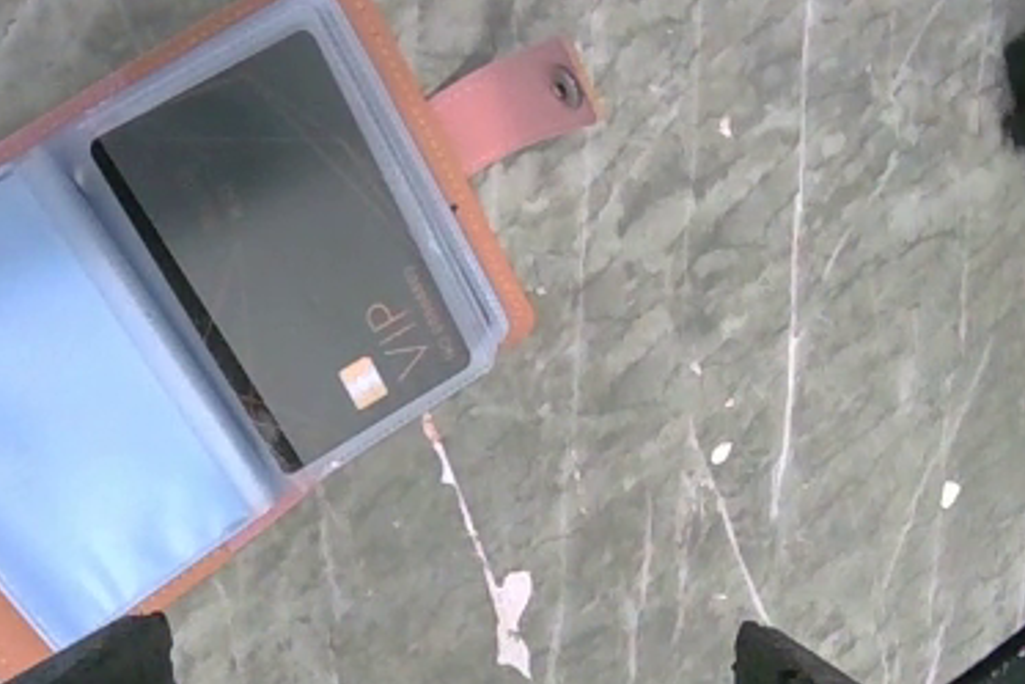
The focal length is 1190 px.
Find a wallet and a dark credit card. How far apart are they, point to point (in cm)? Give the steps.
Wallet: pixel (83, 358), depth ≈ 25.5 cm
Dark credit card: pixel (245, 179), depth ≈ 25.7 cm
Offset in the image plane ≈ 5.2 cm
Depth offset = 25.7 - 25.5 = 0.2 cm
Total distance = √(offset in the image plane² + depth offset²) = √(5.2² + 0.2²) = 5.2 cm
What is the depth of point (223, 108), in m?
0.251
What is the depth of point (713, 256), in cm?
34.4
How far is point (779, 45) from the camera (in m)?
0.339
